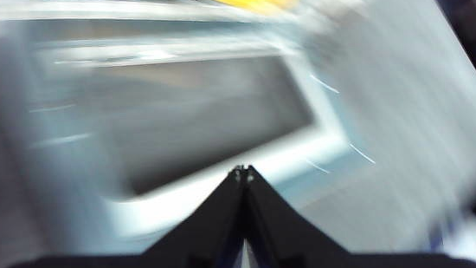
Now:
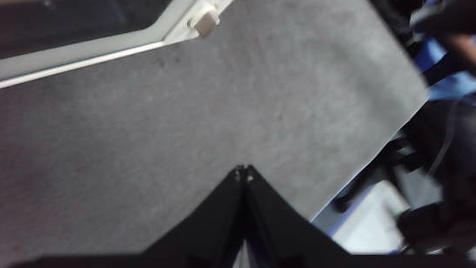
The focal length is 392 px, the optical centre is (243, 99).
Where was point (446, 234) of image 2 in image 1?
out of view
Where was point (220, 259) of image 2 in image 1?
on the gripper
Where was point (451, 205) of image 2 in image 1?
out of view
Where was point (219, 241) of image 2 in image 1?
on the gripper
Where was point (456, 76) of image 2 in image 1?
out of view
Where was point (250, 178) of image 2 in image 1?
on the gripper
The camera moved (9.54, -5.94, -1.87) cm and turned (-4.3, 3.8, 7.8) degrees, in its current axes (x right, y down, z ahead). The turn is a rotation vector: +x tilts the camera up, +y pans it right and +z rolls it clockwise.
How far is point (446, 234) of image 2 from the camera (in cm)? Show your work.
Same point in image 1: out of view, so can't triangulate
Estimated depth ~ 53.0 cm
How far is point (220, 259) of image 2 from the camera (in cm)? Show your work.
Same point in image 1: it moves with the camera, so can't triangulate
Estimated depth ~ 8.1 cm
